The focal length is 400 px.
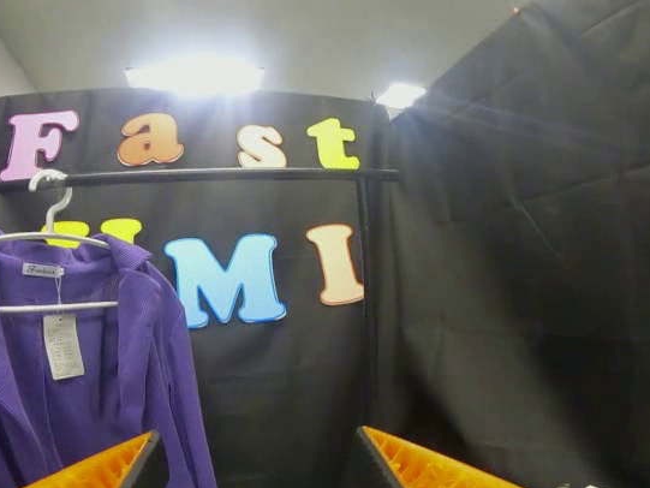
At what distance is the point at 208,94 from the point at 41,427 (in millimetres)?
1339

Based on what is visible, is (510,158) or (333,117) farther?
(333,117)

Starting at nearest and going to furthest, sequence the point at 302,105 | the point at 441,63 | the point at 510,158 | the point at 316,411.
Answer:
1. the point at 510,158
2. the point at 316,411
3. the point at 302,105
4. the point at 441,63

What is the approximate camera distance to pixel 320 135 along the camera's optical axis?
1419 mm

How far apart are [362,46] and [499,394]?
2.880 m

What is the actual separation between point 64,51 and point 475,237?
2.910m

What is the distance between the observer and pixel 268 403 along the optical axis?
1.064m

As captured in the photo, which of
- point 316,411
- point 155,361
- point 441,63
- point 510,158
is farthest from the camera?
point 441,63

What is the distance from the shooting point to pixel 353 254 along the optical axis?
1.284m

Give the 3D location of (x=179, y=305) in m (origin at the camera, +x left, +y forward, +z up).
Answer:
(0.206, 0.518, -0.101)

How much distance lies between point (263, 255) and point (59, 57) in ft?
8.252

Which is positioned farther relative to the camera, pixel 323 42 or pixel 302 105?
pixel 323 42

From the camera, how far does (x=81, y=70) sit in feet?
7.435

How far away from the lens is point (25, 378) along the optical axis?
1.077 ft

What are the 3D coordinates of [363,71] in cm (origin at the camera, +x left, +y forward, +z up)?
(-39.3, 308.0, 170.2)

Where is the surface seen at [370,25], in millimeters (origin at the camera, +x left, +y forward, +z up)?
(-418, 2461, 1836)

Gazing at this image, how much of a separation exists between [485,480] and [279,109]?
4.882 feet

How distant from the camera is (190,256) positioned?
43.24 inches

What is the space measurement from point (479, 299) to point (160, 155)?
1093mm

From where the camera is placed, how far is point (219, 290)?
110.0 cm

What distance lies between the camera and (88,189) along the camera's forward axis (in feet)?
3.365

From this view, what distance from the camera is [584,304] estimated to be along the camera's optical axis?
674 millimetres

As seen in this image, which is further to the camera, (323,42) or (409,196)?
(323,42)
